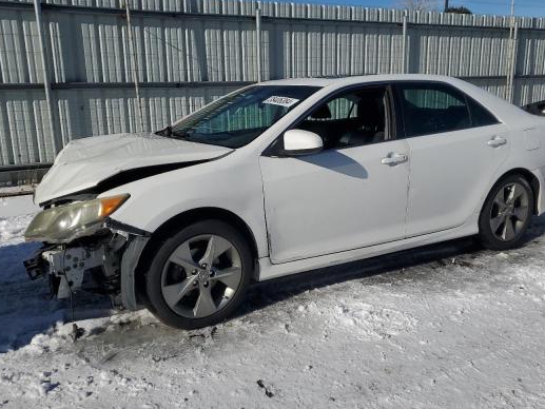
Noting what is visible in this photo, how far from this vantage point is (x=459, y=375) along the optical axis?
3.15 metres

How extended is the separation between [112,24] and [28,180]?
280 centimetres

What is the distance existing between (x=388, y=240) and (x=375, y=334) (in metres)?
0.99

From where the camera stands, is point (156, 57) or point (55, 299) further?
point (156, 57)

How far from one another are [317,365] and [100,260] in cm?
149

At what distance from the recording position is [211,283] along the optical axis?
3.73 meters

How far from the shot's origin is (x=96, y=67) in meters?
8.96

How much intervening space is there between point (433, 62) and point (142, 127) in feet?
22.3

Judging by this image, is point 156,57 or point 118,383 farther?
point 156,57

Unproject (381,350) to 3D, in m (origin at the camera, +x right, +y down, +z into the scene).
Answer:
(0.68, 0.91, 3.45)

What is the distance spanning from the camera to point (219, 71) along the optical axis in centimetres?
996

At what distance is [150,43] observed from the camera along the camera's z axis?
367 inches

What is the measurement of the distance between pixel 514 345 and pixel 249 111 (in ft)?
8.46

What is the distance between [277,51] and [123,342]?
25.9 ft

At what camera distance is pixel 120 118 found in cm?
925

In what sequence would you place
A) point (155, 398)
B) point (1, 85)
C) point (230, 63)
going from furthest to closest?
point (230, 63)
point (1, 85)
point (155, 398)

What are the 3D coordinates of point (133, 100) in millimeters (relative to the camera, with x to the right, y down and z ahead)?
(-2309, -1722, 9313)

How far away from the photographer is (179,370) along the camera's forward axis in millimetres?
3273

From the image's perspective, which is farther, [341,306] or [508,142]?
[508,142]

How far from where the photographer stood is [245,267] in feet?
12.5

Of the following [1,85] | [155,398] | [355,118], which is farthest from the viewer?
[1,85]

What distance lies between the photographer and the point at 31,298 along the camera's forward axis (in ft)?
14.0

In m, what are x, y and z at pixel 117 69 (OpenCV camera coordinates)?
(-2.51, -2.19, 9.10)
